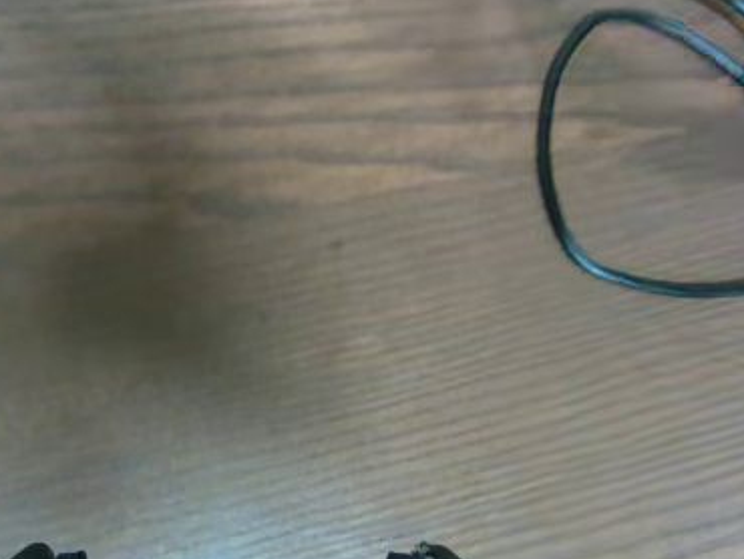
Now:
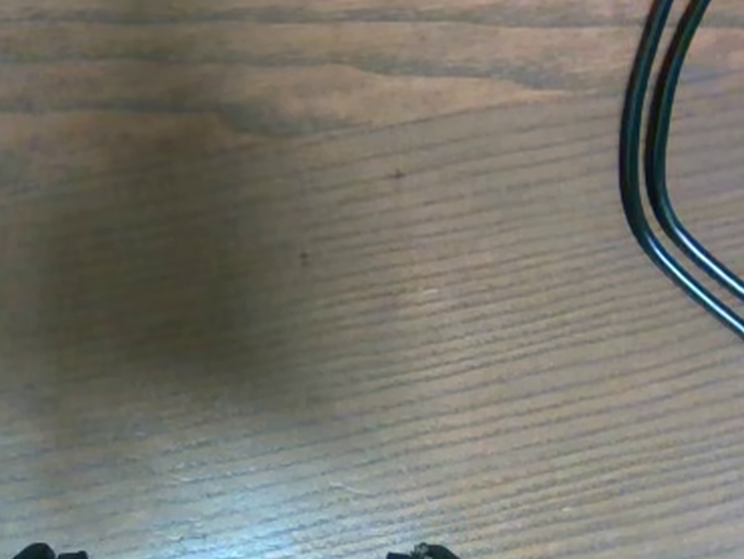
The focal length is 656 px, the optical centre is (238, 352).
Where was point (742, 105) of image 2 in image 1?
[614, 179]
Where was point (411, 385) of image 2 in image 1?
[354, 416]
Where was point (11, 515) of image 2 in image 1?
[23, 536]
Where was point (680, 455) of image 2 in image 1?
[584, 467]
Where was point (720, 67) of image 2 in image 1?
[592, 151]
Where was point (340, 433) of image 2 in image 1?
[297, 458]
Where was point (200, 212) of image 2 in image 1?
[175, 280]
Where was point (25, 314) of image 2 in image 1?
[33, 368]
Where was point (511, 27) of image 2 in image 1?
[423, 123]
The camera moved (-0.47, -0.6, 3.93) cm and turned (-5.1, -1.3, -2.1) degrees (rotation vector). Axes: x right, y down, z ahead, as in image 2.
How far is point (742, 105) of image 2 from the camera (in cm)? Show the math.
Match in image 1: (614, 179)
Lens distortion: too large to triangulate
Depth ≈ 21.1 cm
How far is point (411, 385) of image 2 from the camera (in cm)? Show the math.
Match in image 1: (354, 416)
Lens distortion: small
Corrected for the turn = (354, 416) rotated by (5.1, 1.3, 2.1) degrees = (367, 362)
Disparity in x = 367 − 411 = -44 px
Pixels from centre = 367 − 238 = 129 px
Depth = (focal length × move right − pixels from centre × move ahead) ÷ disparity = (656 × (-0.47) − 129 × 3.93) ÷ (-44) = (-308.32 − 506.97) ÷ (-44) = -815.29 ÷ (-44) = 18.5 cm
